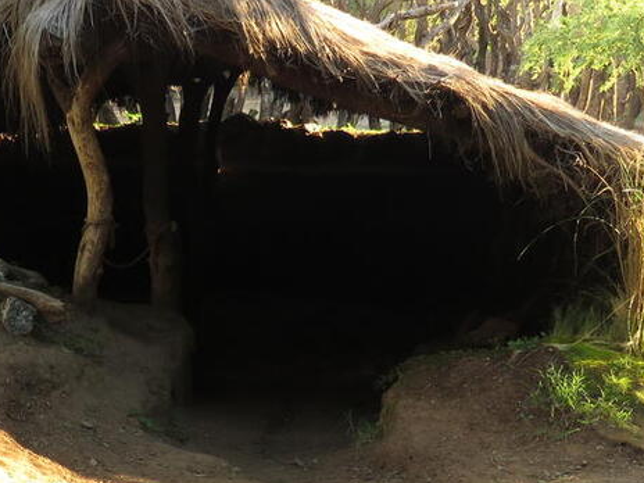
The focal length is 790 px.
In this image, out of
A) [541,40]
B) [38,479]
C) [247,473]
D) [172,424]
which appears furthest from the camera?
[541,40]

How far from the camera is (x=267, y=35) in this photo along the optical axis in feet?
16.5

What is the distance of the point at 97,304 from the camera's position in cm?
584

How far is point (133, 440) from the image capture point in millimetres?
4372

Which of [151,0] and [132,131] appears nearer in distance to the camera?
[151,0]

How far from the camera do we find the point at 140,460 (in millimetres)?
4096

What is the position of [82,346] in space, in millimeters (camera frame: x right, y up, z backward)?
(-1581, -692, -5024)

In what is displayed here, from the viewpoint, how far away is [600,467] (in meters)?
4.04

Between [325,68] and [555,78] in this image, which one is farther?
[555,78]

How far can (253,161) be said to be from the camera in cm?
999

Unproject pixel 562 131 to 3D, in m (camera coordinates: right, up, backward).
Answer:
(1.47, 0.69, -5.38)

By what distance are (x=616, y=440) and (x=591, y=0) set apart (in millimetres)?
8168

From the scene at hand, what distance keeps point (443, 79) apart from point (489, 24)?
8578 millimetres

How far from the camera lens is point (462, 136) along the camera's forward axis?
546cm

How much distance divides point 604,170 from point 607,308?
871 millimetres

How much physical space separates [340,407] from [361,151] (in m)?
3.97

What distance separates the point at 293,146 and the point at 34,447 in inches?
262

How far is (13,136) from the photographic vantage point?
26.9ft

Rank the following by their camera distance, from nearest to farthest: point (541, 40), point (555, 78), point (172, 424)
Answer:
1. point (172, 424)
2. point (541, 40)
3. point (555, 78)

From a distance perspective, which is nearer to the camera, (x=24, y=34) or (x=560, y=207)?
(x=24, y=34)

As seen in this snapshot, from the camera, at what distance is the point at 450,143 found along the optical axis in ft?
18.6

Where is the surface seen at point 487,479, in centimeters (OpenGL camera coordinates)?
(77, -114, -397)

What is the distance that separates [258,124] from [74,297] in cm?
473
